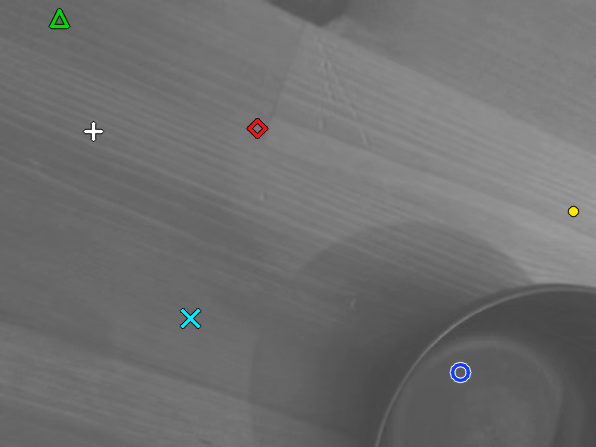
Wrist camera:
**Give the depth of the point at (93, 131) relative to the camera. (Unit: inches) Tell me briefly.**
It's about 7.9 inches away.

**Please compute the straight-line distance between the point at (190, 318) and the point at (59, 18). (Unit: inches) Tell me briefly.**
Best guess: 4.4 inches.

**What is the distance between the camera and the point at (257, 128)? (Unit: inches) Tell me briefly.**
Approximately 8.2 inches.

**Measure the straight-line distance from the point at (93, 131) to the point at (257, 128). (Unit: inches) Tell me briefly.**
About 2.2 inches, straight-line.

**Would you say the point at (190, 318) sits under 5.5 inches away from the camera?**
no

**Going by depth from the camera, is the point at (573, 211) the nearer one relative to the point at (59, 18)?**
no

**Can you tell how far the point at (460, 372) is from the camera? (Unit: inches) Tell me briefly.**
I'd estimate 8.8 inches.

